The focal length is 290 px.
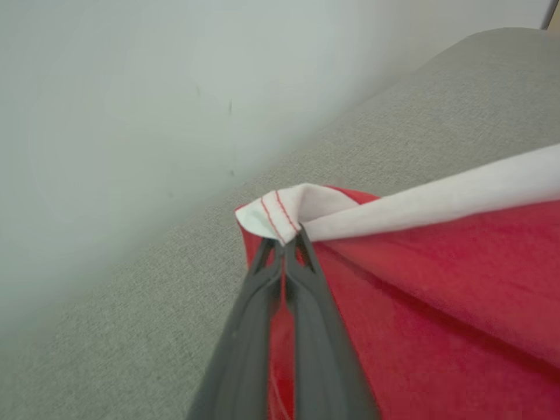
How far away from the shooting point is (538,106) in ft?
0.90

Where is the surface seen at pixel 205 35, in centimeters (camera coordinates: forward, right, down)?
(28.4, -7.8, -18.0)

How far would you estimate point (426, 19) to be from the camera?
479 mm

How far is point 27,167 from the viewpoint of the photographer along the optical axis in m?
0.25

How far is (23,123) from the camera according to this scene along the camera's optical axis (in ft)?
0.76

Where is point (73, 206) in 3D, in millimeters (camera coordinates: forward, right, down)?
(288, -214, -4)

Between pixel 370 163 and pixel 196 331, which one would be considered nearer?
pixel 196 331

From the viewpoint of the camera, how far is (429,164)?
242 mm

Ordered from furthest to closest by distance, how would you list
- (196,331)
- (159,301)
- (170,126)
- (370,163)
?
(170,126), (370,163), (159,301), (196,331)

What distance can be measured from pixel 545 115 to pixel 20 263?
1.777 feet

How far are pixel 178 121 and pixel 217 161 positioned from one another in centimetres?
7.3

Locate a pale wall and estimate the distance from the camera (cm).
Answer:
(52, 145), 25.1 cm

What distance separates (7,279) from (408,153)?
41.7 centimetres

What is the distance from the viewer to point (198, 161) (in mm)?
351

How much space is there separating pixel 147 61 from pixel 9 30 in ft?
0.34

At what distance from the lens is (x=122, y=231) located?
1.094 feet

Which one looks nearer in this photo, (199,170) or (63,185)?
(63,185)

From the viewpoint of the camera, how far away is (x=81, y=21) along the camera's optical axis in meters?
0.22
